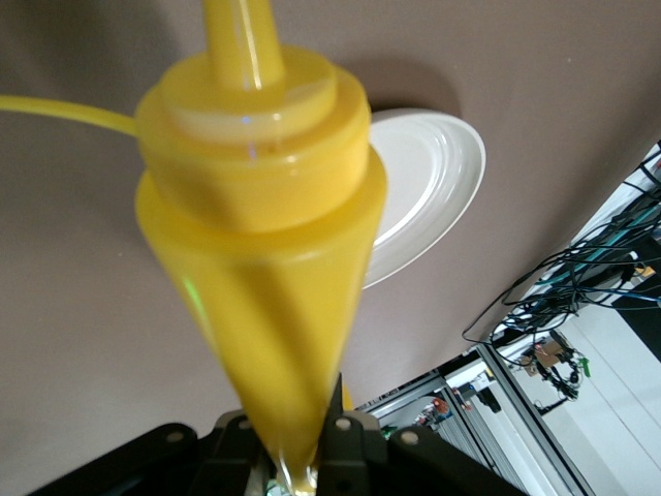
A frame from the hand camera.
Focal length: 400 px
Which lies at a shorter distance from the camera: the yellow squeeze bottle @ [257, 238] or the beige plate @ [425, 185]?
yellow squeeze bottle
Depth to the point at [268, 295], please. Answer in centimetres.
8.6
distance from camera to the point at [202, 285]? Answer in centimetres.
8.4
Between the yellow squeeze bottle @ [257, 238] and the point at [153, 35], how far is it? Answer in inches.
5.0
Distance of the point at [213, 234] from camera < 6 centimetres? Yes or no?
no
